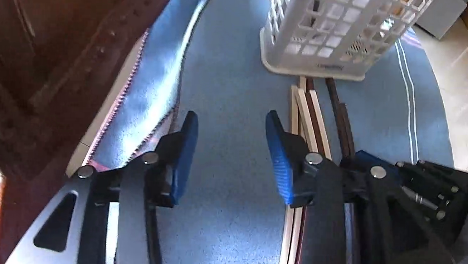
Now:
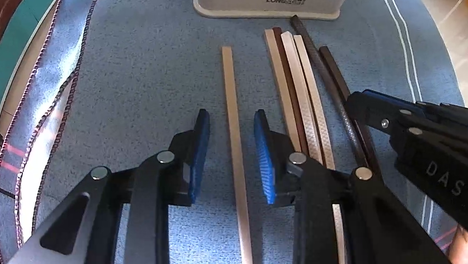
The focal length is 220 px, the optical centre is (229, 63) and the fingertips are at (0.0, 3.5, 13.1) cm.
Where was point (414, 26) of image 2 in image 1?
[419, 87]
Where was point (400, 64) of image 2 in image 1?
[404, 119]
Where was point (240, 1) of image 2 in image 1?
[299, 65]
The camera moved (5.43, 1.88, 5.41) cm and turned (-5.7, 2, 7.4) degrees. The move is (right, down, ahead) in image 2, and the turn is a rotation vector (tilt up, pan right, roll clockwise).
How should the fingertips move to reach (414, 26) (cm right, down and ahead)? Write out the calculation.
Match in image 1: (419, 87)
Lens distortion: too large to triangulate
Depth ≈ 18.9 cm
Right of the camera ≈ 21.8 cm
Down from the camera ≈ -4.3 cm
Offset = (right, down, depth) − fingertips = (21.8, -4.3, 18.9) − (0.0, 3.5, 13.1) = (21.8, -7.8, 5.8) cm
Is that point where the fingertips would close? no
